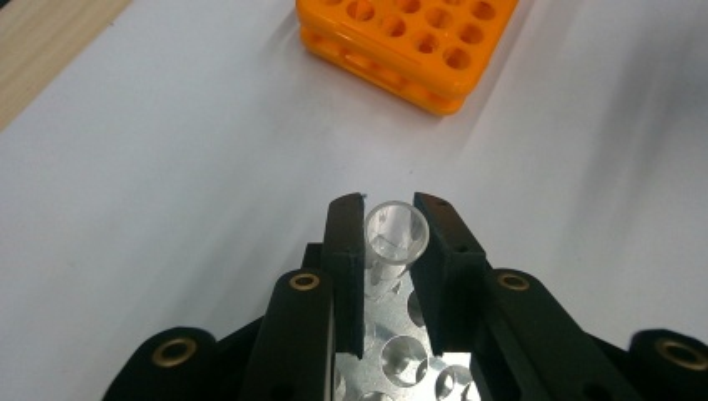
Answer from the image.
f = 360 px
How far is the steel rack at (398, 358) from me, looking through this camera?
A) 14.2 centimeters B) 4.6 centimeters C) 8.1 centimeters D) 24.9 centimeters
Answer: A
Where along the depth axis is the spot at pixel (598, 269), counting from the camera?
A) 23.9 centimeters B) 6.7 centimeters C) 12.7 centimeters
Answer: A
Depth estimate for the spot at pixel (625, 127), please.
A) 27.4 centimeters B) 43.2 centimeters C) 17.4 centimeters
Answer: A
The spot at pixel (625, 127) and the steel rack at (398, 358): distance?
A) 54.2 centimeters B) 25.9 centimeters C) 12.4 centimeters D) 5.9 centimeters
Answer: B
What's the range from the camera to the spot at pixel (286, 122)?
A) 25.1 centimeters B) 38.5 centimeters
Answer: A
